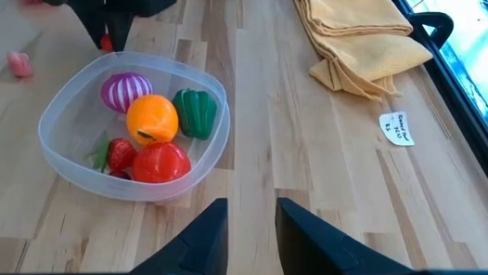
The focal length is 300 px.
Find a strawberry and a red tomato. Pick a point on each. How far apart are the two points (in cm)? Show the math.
Strawberry: at (122, 150), depth ≈ 29.3 cm
Red tomato: at (160, 163), depth ≈ 27.7 cm
Gap in the image plane ≈ 4.4 cm
Depth gap = 29.3 − 27.7 = 1.6 cm
Straight-line distance = √(gap in the image plane² + depth gap²) = √(4.4² + 1.6²) = 4.7 cm
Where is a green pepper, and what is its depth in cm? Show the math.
Location: (196, 106)
Edge pixels: (188, 136), (197, 91)
Size in pixels = √((197 − 188)² + (136 − 91)²) = 46 px
Physical size ≈ 5.1 cm
Depth = focal length × physical size / size in pixels = 300 × 5.1 / 46 = 33.3 cm
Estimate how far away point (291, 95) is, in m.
0.413
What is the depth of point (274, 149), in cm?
35.6
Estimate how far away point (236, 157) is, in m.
0.341
